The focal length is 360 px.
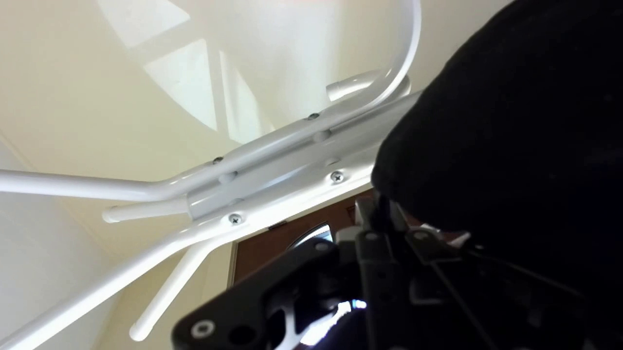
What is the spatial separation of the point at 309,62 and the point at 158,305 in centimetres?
136.1

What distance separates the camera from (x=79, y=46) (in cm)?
134.3

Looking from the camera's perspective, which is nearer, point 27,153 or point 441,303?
point 441,303

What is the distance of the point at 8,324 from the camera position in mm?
1289

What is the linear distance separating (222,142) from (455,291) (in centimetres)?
163.4

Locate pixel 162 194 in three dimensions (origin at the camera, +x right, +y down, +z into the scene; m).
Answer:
(-0.119, 0.014, 0.280)

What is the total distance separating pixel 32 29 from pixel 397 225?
164.6 cm

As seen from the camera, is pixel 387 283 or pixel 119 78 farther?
pixel 119 78

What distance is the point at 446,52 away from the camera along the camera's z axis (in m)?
1.64

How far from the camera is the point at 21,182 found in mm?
258

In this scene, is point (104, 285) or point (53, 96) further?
point (53, 96)

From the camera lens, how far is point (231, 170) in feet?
0.91

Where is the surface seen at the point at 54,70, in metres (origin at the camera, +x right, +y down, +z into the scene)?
(-0.991, -0.408, 1.366)

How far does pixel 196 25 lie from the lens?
4.559 feet

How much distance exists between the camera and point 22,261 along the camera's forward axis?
1.44m

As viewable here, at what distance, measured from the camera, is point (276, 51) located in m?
1.50

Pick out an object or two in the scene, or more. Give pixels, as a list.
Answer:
- hat (516,121)

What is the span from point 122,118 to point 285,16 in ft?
2.62
